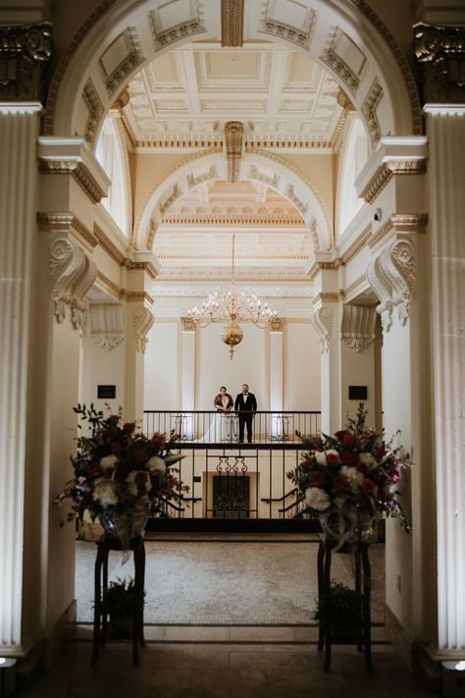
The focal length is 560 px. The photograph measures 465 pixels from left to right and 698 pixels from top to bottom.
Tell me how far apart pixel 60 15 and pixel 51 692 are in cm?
460

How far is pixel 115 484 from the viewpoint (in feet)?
12.2

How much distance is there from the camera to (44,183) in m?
4.01

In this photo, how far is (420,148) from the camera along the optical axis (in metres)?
3.89

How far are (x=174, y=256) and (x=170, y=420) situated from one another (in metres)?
4.46

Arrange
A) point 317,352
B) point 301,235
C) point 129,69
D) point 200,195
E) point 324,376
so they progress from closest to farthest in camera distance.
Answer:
point 129,69
point 324,376
point 200,195
point 301,235
point 317,352

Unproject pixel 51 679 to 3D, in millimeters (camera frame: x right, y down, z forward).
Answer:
(-1189, 2171, 3682)

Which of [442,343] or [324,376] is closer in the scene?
[442,343]

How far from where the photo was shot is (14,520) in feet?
12.0

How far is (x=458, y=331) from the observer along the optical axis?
3.73 metres

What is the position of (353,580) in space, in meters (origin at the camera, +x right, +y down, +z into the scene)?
(1.30, 2.47, 5.99)

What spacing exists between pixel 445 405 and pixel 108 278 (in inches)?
196

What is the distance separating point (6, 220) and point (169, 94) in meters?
4.21

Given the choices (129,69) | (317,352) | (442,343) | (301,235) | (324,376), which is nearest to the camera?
(442,343)

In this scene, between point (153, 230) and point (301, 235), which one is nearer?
point (153, 230)

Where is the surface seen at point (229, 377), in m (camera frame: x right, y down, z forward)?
(-0.10, 0.81, 16.03)

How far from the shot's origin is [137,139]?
8219 mm

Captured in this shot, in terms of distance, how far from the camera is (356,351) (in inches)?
314

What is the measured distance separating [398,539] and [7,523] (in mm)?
2771

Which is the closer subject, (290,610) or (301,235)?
(290,610)

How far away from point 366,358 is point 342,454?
4.30 meters

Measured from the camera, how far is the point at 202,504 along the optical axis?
13.6m

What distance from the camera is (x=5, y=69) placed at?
152 inches
